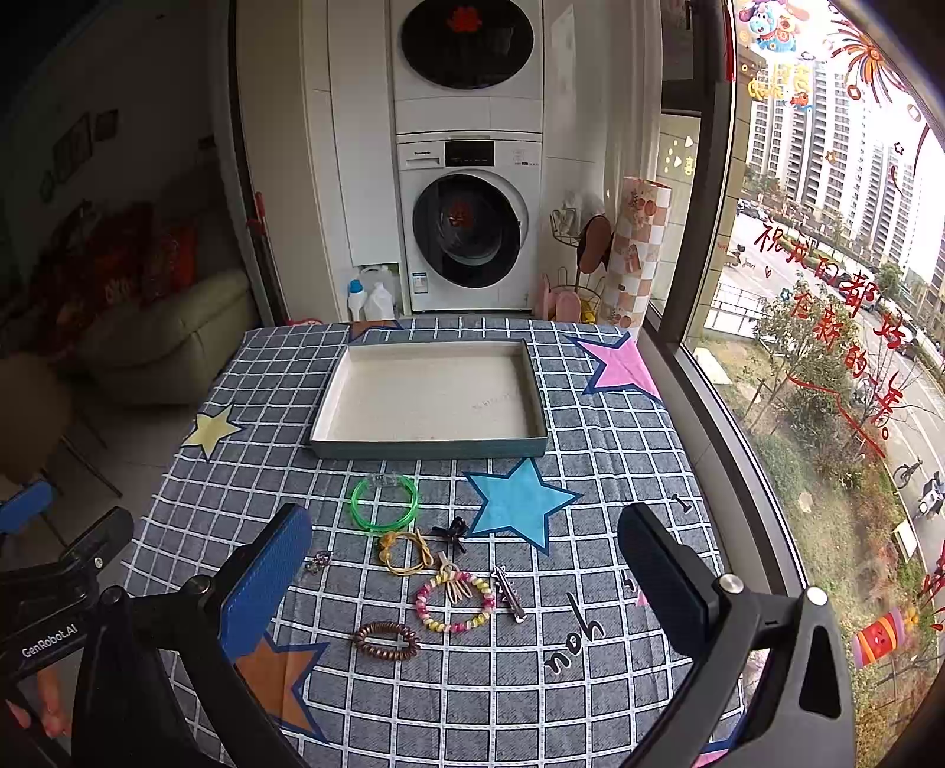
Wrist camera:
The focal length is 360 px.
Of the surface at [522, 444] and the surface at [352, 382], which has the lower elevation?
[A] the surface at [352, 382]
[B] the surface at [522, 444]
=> [A] the surface at [352, 382]
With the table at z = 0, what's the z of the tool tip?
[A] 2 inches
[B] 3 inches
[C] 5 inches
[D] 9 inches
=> [D] 9 inches
